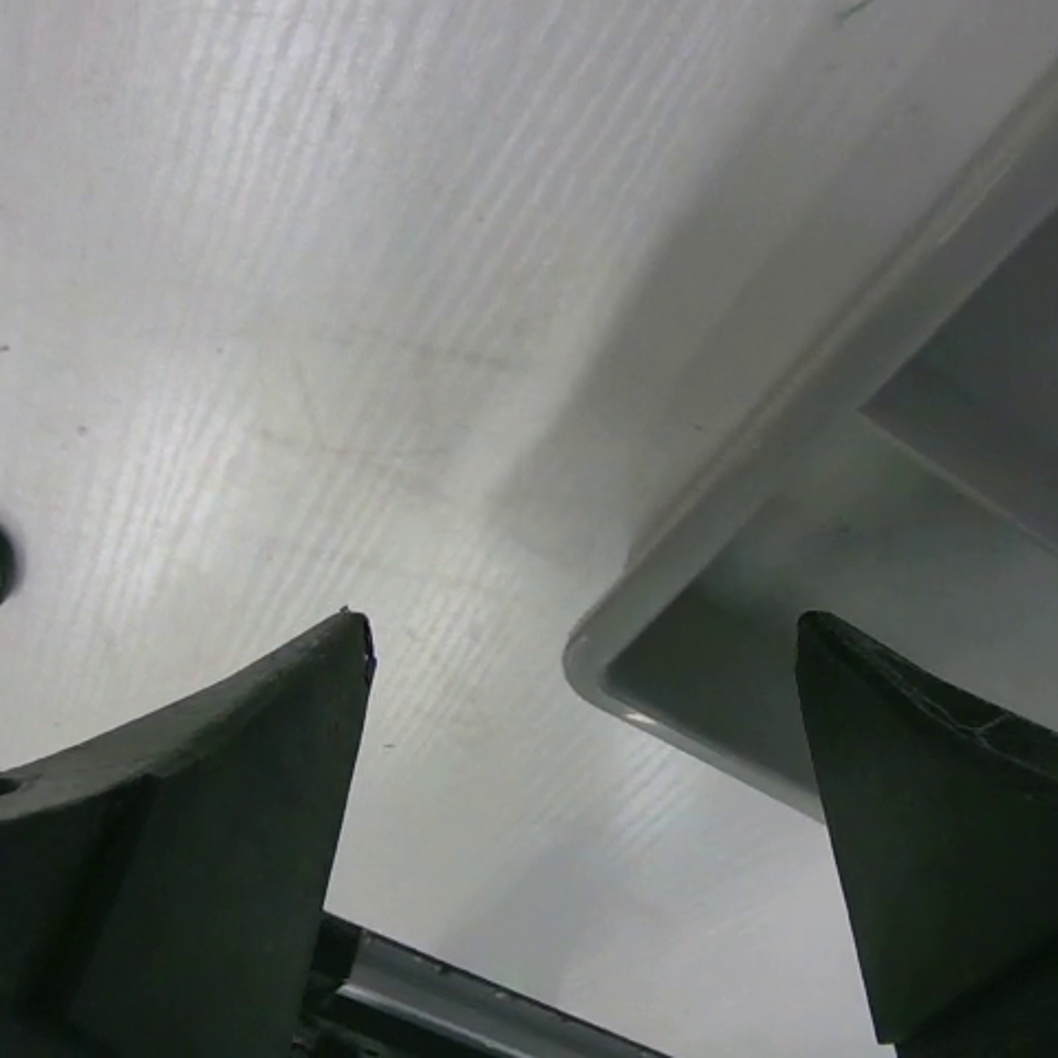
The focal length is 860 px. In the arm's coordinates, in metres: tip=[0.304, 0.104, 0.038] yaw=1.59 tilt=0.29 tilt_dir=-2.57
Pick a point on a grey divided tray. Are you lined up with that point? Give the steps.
Grey divided tray: pixel (1026, 468)
Going straight down, the gripper lands at: (606, 527)
Gap right in the image ≈ 0.074 m
Gap up in the image ≈ 0.023 m
Image right, in the arm's axes = (cos(yaw), sin(yaw)) = (cos(1.59), sin(1.59)) = (-0.019, 1.000)
Image up, in the arm's axes = (-sin(yaw), cos(yaw)) = (-1.000, -0.019)
Move = gap right × image right + gap up × image up = 0.074 × (-0.019, 1.000) + 0.023 × (-1.000, -0.019) = (-0.024, 0.074) m
Goal = tip + move = (0.304, 0.104) + (-0.024, 0.074) = (0.280, 0.178) m
Length of the move = √((-0.024)² + 0.074²) = 0.078 m
Lined up (within 0.02 m)? 0.078 ≥ 0.02, so no
